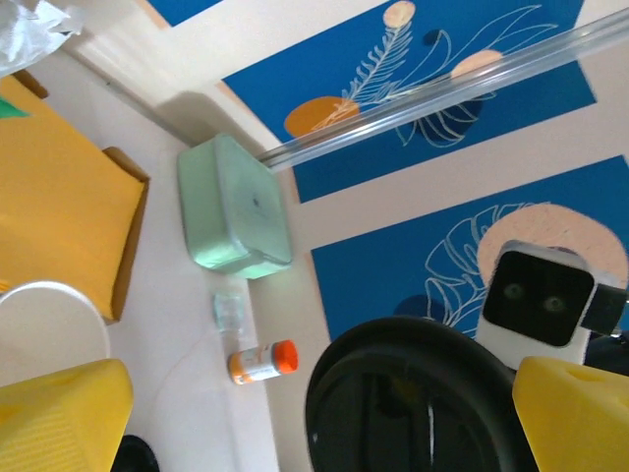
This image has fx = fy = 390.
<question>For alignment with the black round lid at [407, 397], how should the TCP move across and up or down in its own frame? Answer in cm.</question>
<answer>2.8 right; 2.7 down</answer>
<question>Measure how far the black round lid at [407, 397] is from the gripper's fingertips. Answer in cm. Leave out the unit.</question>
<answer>4.3</answer>
